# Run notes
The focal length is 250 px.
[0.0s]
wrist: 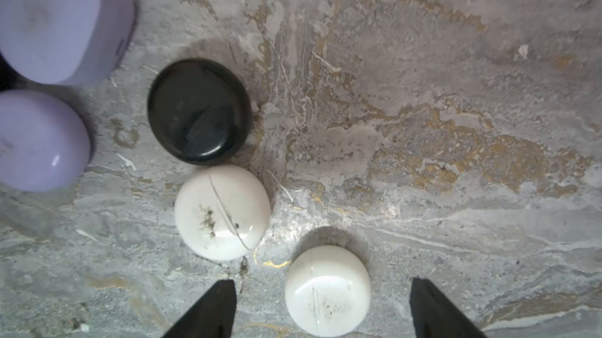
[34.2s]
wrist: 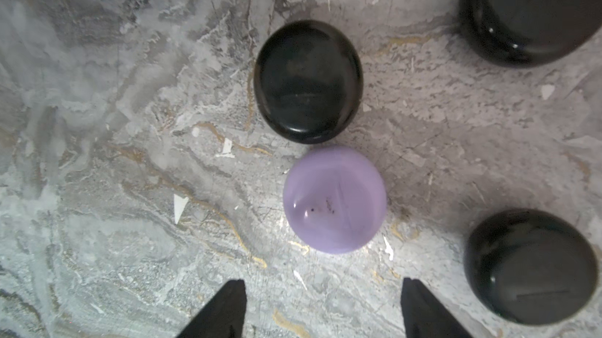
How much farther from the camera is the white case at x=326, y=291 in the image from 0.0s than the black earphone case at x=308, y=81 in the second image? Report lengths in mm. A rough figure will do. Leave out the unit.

31

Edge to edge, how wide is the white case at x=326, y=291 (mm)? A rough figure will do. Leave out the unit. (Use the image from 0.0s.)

48

